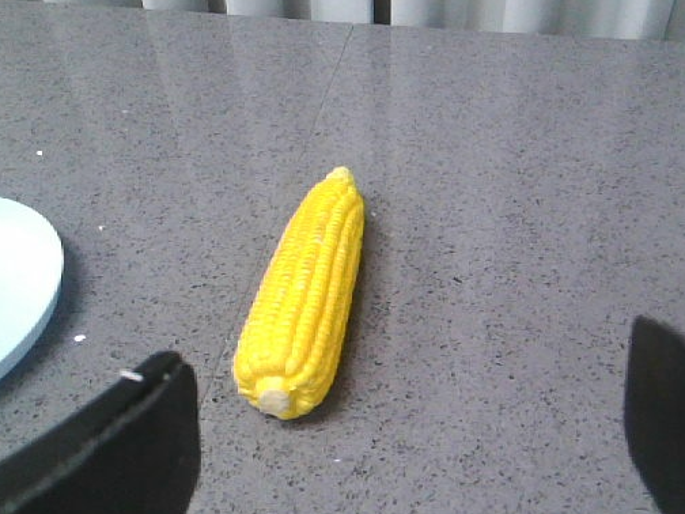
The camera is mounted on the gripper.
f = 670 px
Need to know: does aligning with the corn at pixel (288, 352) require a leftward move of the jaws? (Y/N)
Y
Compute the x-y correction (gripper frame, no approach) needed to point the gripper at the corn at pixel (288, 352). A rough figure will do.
Left: 2in, then down: 4in
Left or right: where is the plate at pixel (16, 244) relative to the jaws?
Left
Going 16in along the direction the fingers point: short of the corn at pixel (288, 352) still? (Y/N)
N
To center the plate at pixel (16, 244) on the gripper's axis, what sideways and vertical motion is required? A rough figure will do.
Left: 9in, then down: 4in
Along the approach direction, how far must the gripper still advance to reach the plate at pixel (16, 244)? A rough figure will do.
11in
